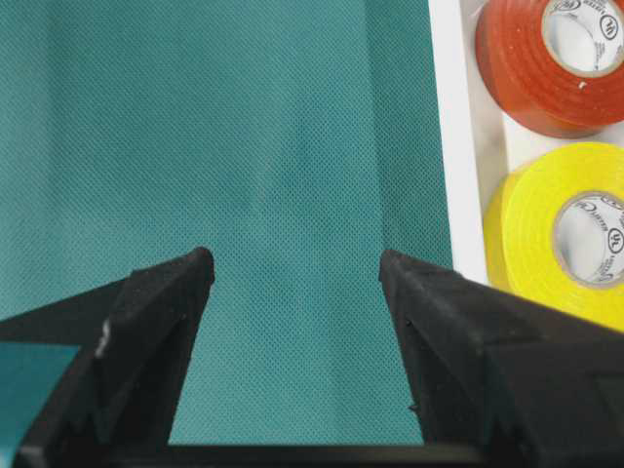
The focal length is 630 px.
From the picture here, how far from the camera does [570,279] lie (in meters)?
0.232

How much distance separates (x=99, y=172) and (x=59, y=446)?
167 mm

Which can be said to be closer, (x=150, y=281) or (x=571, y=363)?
(x=571, y=363)

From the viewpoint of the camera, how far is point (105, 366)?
9.1 cm

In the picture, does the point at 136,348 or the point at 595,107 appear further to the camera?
the point at 595,107

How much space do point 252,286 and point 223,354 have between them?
0.027 meters

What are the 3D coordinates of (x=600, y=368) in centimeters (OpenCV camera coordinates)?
(3.8, 1.6, 8.2)

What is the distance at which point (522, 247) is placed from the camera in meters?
0.230

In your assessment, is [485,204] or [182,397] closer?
[182,397]

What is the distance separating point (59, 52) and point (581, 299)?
0.212 meters

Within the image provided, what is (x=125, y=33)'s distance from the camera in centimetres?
23.8

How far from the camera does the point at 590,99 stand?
240mm

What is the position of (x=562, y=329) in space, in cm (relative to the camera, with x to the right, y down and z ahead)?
(3.8, 1.3, 9.5)

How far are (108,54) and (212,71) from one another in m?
0.039

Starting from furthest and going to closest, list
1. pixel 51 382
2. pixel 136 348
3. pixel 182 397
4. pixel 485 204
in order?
1. pixel 485 204
2. pixel 182 397
3. pixel 136 348
4. pixel 51 382

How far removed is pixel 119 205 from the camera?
23.1 centimetres

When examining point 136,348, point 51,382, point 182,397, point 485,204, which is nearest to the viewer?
point 51,382

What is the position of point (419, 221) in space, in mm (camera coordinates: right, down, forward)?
(44, -8, 247)

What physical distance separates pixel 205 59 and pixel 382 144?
7.6cm

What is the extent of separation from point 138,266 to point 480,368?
0.161 m

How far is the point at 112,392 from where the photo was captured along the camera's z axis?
9.5cm

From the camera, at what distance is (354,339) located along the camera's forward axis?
0.238 m

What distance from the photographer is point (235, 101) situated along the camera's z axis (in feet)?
0.793
